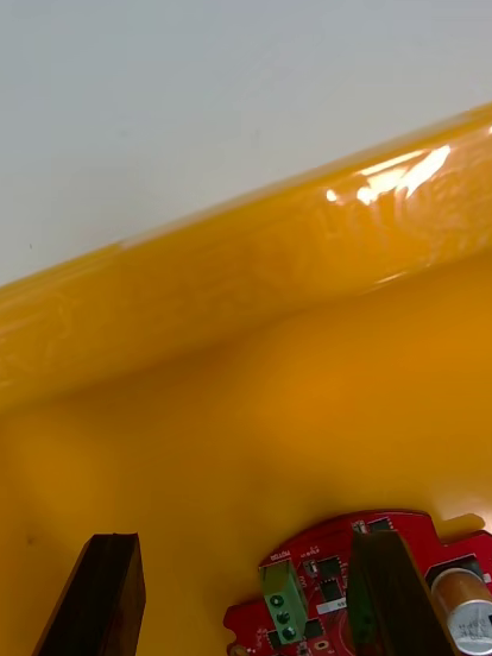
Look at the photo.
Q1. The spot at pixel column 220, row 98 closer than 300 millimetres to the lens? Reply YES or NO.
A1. YES

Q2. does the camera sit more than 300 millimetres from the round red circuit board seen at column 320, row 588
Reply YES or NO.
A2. NO

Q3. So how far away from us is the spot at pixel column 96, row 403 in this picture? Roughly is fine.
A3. 134 millimetres

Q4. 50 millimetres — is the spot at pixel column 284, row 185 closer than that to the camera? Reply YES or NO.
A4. NO

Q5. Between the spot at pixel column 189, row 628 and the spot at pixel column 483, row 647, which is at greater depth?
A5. the spot at pixel column 189, row 628

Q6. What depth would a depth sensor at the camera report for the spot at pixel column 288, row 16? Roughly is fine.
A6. 111 millimetres

